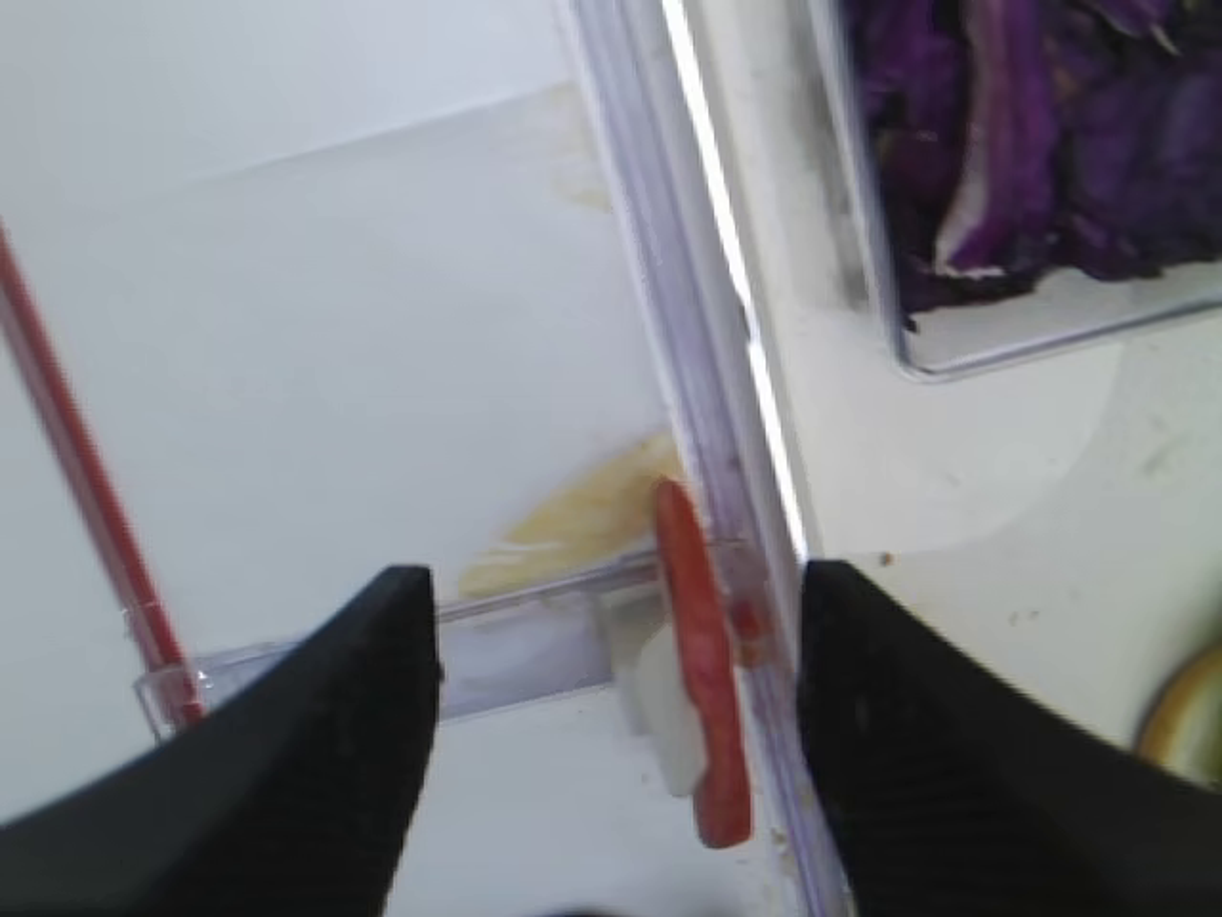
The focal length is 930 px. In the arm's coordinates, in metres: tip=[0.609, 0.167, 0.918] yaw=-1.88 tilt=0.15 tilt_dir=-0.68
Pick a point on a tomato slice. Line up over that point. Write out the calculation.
Tomato slice: at (701, 629)
Spot straight below the gripper: (584, 401)
Gap right in the picture: about 0.026 m
Gap up in the picture: about -0.045 m
Picture right, in the arm's axes = (cos(yaw), sin(yaw)) = (cos(-1.88), sin(-1.88)) = (-0.304, -0.953)
Picture up, in the arm's axes = (-sin(yaw), cos(yaw)) = (0.953, -0.304)
Move = gap right * picture right + gap up * picture up = 0.026 * (-0.304, -0.953) + (-0.045) * (0.953, -0.304) = (-0.051, -0.011) m
Goal = tip + move = (0.609, 0.167) + (-0.051, -0.011) = (0.558, 0.156) m
Length of the move = sqrt((-0.051)^2 + (-0.011)^2) = 0.052 m
Lined up to begin with (within 0.02 m)? 0.052 >= 0.02, so no
